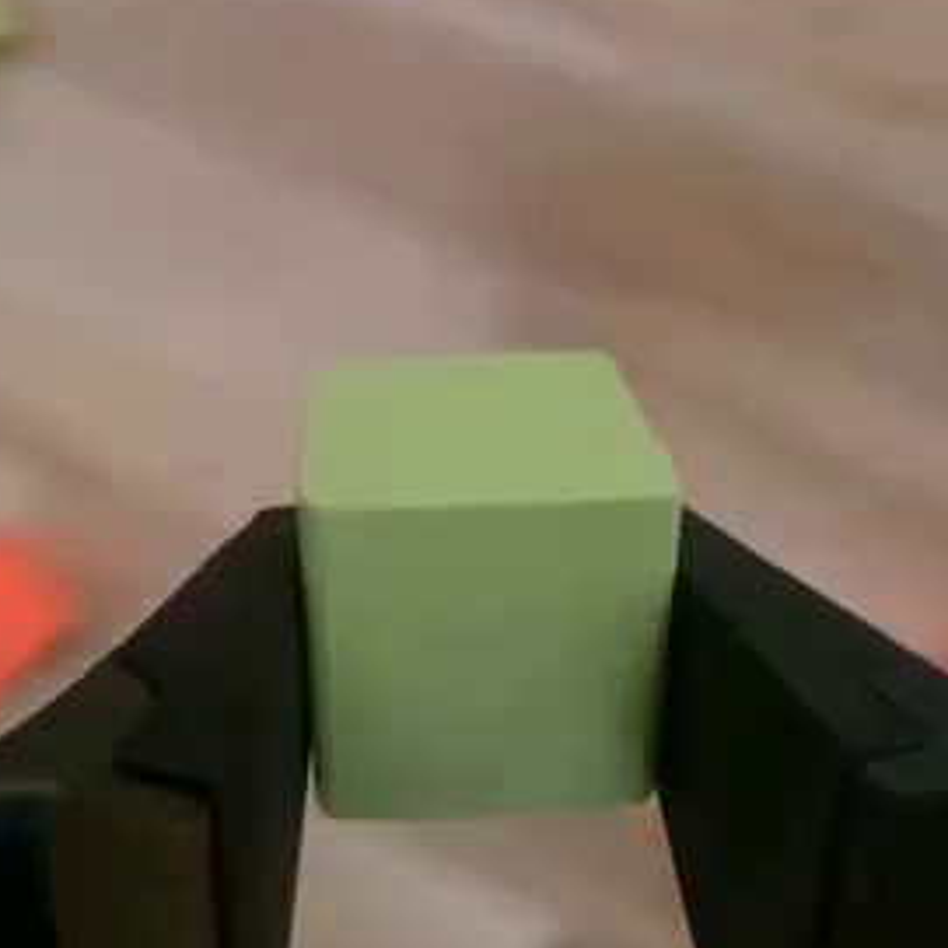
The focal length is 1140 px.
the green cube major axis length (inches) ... 1.6
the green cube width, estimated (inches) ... 1.1
